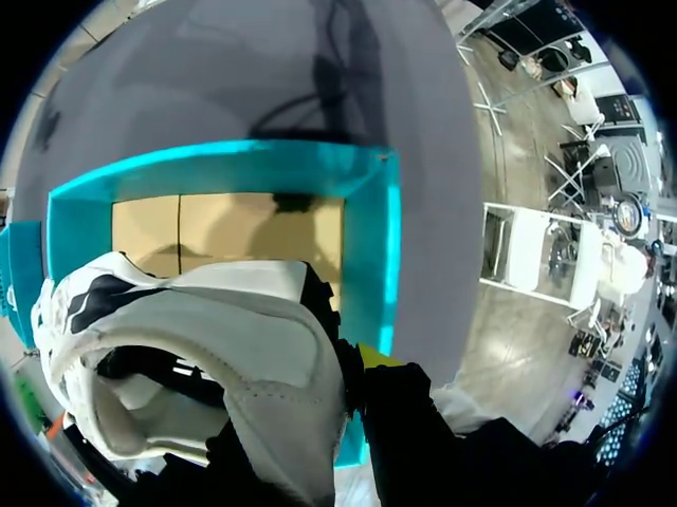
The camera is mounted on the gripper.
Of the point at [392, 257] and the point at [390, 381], the point at [390, 381] is higher.
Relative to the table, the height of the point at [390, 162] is 14.0 cm.
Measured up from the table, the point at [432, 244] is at 0.0 cm.
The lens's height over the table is 26.7 cm.
